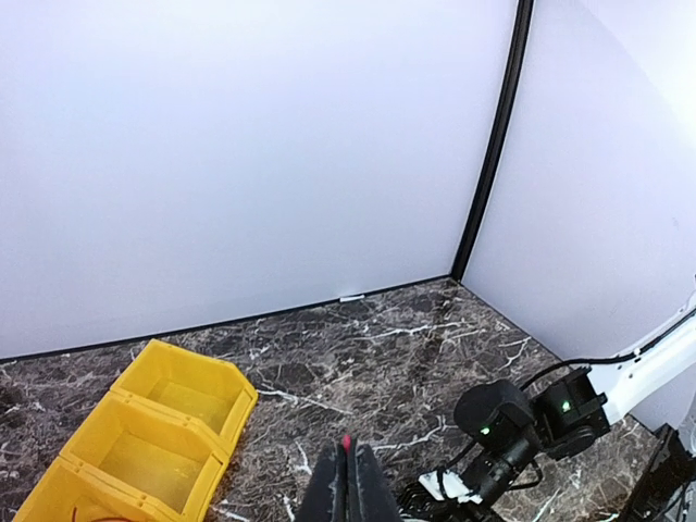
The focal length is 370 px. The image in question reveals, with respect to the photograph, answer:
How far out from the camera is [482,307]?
2.964 ft

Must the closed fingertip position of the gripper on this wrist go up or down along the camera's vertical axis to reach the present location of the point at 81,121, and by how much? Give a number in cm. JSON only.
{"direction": "up", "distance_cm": 25.8}

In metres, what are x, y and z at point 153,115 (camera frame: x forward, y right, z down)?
(0.483, -0.277, -0.220)

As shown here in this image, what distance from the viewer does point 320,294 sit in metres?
0.841

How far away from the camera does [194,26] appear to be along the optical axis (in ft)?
1.455

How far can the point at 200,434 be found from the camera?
0.400 metres

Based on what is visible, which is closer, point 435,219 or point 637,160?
point 637,160

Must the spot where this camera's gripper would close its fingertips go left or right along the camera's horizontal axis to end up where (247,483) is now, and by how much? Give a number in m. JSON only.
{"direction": "left", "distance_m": 0.122}

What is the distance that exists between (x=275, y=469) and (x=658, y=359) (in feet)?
1.592

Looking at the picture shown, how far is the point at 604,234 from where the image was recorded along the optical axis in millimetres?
691

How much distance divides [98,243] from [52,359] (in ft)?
0.767

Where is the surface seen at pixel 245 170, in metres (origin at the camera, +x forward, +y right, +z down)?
(0.609, -0.159, -0.157)

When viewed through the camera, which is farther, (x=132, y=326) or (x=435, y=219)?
(x=435, y=219)

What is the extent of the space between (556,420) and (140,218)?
643mm

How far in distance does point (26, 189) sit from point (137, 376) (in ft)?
1.086

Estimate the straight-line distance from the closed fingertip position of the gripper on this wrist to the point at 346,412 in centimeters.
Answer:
50.1

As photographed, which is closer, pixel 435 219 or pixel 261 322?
pixel 261 322

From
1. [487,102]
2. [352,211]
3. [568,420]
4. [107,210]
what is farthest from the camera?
[487,102]

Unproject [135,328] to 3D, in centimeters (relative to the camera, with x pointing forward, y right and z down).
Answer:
(62.8, -38.5, 12.6)

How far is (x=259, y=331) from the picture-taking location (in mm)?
700

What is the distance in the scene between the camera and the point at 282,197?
0.674 meters

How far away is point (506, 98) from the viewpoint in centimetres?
83.7

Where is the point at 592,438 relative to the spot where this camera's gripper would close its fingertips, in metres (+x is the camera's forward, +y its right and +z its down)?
(0.204, 0.261, 0.129)

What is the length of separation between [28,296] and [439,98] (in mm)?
902

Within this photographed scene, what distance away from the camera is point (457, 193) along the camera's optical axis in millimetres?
931

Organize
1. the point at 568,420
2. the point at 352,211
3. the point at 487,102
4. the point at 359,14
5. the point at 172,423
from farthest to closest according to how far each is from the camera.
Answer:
the point at 487,102 > the point at 352,211 > the point at 359,14 > the point at 172,423 > the point at 568,420

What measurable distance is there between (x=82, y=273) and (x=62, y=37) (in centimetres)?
37.6
